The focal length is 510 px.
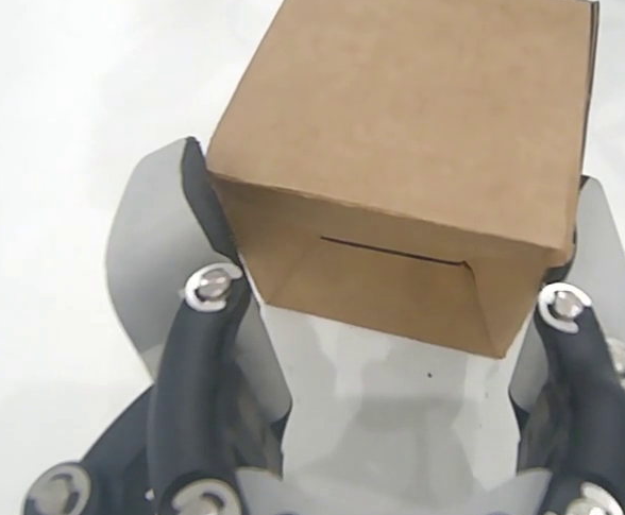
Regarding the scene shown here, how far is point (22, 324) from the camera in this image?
0.614 ft

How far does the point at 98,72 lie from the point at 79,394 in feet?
0.47

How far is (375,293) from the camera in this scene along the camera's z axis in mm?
140

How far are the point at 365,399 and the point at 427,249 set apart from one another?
0.07m

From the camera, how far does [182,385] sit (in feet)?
0.27

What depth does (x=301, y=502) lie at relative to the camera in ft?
0.22

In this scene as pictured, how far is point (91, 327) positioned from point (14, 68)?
0.14 metres

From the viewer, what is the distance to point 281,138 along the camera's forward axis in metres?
0.11

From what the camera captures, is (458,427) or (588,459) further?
(458,427)

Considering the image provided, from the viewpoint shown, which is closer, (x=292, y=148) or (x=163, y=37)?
(x=292, y=148)

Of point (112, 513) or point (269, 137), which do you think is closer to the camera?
point (112, 513)

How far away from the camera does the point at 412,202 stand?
0.10 metres

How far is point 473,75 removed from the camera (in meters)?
0.11

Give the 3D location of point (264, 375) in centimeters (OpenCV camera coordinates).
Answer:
(-0.8, 2.1, 9.8)

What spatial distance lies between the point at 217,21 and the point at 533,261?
0.21 m

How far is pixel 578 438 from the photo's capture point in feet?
0.22

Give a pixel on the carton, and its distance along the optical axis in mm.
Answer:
(422, 92), 110 mm

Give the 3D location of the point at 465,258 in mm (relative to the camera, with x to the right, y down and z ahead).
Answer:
(31, 1, 104)
